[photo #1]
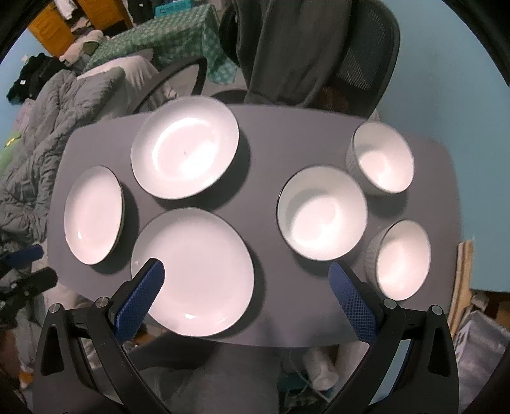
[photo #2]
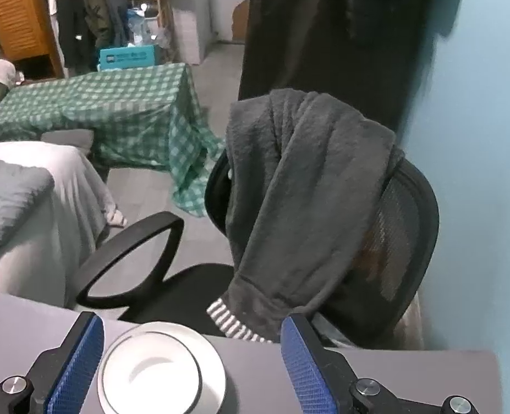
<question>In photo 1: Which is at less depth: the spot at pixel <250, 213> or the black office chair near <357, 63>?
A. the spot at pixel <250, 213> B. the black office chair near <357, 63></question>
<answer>A. the spot at pixel <250, 213></answer>
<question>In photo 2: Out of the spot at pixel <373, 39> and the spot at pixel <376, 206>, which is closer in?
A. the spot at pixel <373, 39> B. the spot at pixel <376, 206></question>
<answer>B. the spot at pixel <376, 206></answer>
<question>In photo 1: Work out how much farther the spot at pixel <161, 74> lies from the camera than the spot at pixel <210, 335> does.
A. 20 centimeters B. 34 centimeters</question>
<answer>A. 20 centimeters</answer>
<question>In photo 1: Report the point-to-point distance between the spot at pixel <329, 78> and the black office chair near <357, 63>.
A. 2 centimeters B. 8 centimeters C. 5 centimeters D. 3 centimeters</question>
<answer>B. 8 centimeters</answer>
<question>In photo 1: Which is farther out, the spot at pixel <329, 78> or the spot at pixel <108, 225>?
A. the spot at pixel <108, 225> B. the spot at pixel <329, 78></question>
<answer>B. the spot at pixel <329, 78></answer>
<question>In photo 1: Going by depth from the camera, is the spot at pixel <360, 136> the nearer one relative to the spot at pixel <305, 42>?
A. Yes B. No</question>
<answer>A. Yes</answer>
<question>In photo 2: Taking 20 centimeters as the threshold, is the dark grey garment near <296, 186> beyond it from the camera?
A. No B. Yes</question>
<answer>B. Yes</answer>
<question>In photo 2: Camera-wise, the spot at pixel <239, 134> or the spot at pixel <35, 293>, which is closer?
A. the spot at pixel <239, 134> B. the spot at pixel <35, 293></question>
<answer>A. the spot at pixel <239, 134></answer>
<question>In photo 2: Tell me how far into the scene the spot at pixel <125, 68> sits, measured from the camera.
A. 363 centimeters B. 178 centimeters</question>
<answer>B. 178 centimeters</answer>
